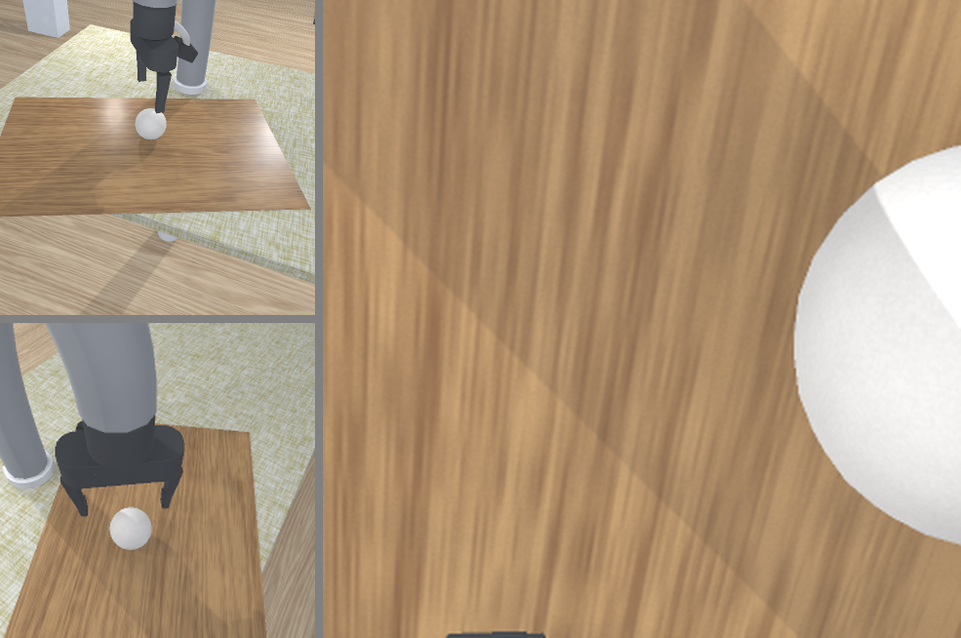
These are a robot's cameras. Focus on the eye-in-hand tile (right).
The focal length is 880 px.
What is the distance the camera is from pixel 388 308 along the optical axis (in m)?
0.193

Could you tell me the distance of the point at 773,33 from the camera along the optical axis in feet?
0.520

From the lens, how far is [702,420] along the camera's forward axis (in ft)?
0.634

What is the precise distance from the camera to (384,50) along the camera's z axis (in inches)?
6.75

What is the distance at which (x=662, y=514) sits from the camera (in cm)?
20.5

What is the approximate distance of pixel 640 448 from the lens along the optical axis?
0.199 meters
